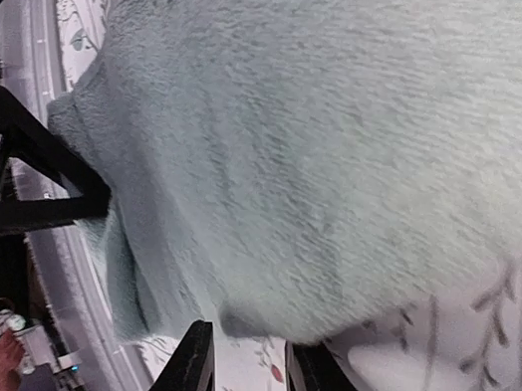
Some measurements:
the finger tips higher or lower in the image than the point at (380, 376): Higher.
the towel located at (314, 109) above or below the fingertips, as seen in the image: Above.
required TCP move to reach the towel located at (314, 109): Right by 1.5cm, up by 6.4cm, forward by 1.4cm.
